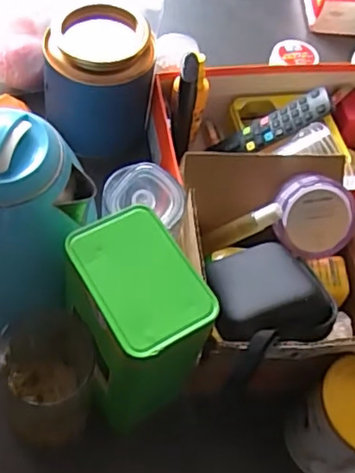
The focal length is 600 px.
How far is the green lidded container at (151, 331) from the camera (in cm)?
47.5
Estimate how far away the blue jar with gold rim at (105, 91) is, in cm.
70.0
